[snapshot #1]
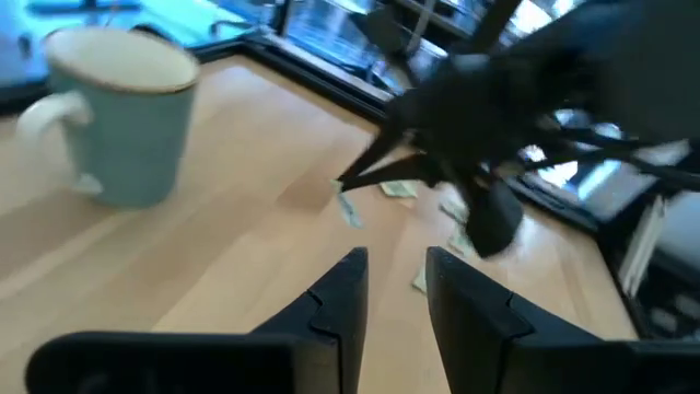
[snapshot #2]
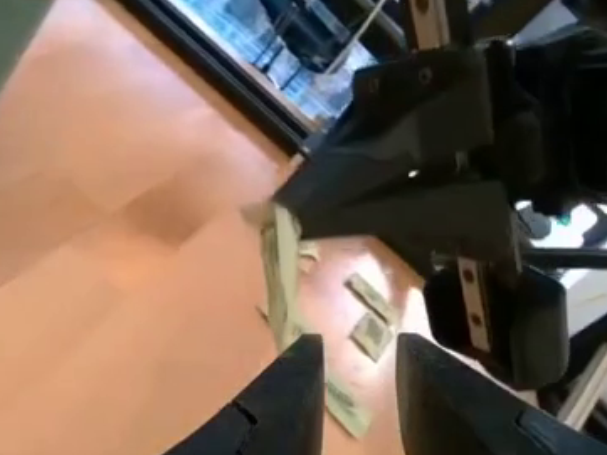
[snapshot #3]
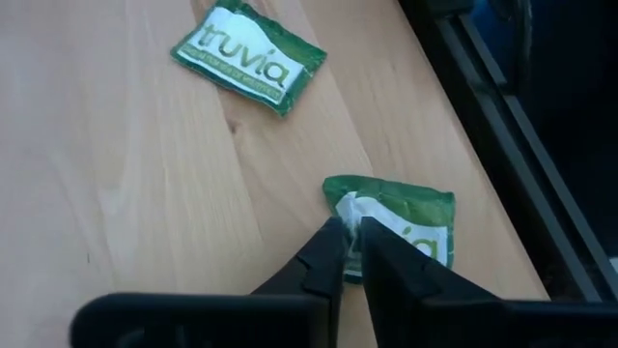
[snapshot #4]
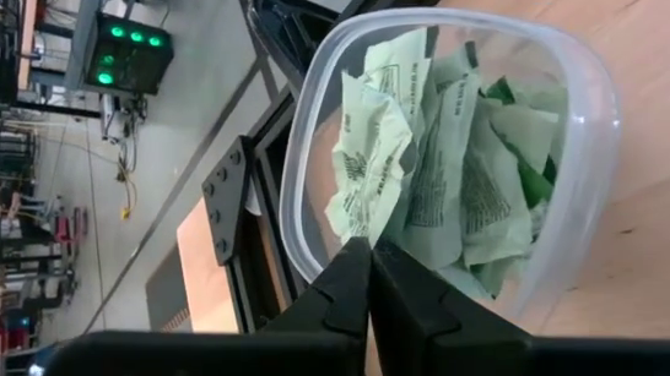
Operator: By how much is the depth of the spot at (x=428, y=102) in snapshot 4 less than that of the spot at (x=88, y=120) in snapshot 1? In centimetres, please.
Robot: 12.8
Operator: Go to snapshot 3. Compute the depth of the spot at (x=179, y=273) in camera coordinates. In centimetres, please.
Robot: 8.7
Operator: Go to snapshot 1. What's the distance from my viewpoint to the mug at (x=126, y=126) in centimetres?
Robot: 24.6
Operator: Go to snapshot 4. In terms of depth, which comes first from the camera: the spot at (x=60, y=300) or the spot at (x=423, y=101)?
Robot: spot at (x=423, y=101)
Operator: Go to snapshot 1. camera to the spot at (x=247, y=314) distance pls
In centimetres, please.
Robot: 27.1
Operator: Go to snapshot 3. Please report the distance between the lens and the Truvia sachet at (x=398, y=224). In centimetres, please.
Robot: 9.0
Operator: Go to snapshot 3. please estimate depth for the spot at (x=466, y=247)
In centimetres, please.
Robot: 9.7
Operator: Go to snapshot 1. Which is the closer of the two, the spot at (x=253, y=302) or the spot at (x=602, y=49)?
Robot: spot at (x=602, y=49)
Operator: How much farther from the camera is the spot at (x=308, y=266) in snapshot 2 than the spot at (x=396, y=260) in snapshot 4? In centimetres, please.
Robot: 41.1
